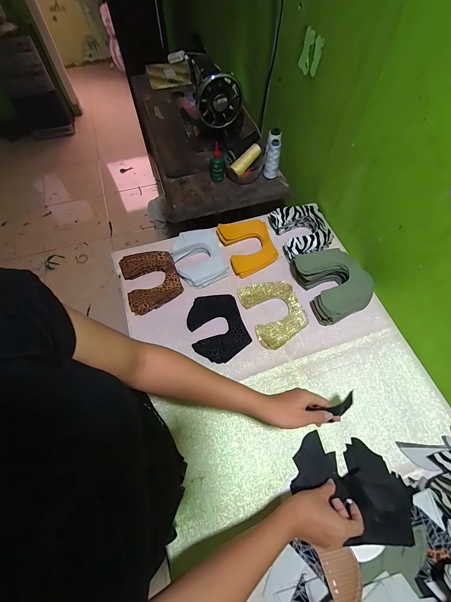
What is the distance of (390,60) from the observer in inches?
19.63

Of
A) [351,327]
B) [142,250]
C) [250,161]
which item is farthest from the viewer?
[250,161]

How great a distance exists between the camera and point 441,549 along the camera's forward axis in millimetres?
421

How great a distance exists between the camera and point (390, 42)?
0.491m

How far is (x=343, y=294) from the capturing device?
60.0 cm

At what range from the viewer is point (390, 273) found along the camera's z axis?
611 mm

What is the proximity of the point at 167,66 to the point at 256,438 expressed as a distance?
152.5 centimetres

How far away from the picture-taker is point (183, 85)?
3.663 feet

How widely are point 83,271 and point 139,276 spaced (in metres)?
1.163

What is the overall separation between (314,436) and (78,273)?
1612mm

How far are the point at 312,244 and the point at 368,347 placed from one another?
28.8 centimetres

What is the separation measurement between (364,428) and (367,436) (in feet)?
0.042

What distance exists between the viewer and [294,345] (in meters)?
0.615

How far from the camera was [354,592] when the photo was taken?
0.391 meters

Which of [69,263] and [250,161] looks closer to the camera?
[250,161]

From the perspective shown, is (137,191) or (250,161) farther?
(137,191)

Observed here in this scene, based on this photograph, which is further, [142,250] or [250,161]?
[250,161]

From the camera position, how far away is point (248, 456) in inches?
20.14

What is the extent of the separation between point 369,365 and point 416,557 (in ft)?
1.023

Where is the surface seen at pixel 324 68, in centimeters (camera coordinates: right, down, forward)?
(25.4, -59.5, 68.1)

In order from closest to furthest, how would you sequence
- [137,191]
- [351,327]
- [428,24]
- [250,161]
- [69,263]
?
[428,24]
[351,327]
[250,161]
[69,263]
[137,191]

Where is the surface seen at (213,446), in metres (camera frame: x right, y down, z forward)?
(-0.022, 0.284, 0.518)

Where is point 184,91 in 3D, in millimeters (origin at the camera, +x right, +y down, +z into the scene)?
(-169, -857, 1088)
